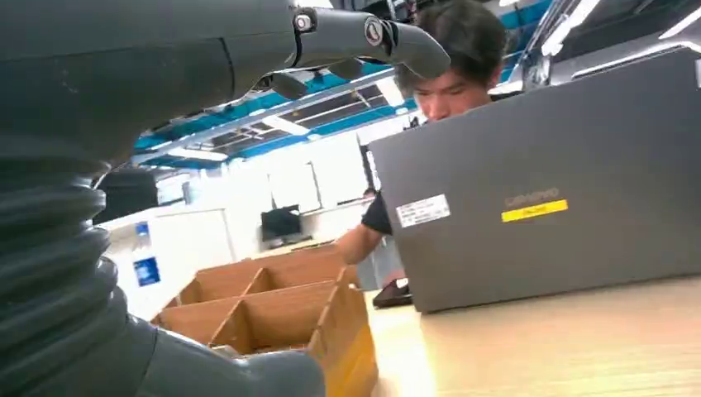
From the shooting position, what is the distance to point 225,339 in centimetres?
30.8
